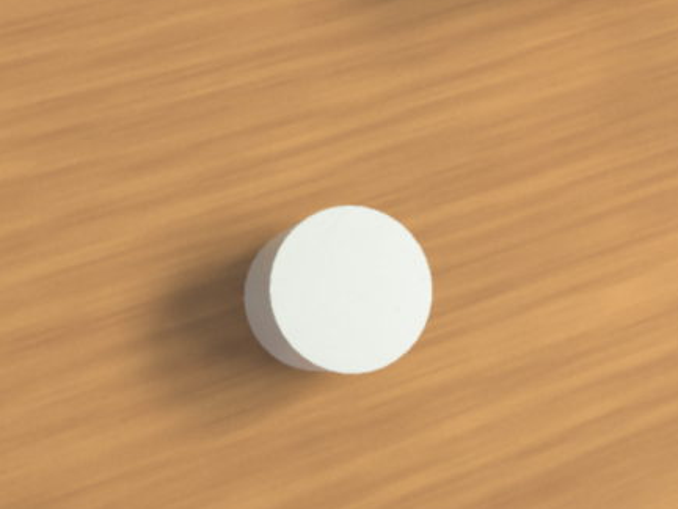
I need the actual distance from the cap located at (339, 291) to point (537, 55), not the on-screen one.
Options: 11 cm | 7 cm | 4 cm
7 cm
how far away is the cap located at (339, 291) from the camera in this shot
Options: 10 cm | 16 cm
16 cm
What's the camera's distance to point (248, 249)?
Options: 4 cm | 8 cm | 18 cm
18 cm
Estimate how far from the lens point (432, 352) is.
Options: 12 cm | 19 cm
19 cm
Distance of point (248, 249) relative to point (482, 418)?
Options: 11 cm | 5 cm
5 cm
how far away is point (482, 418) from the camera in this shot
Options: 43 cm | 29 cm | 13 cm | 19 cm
19 cm
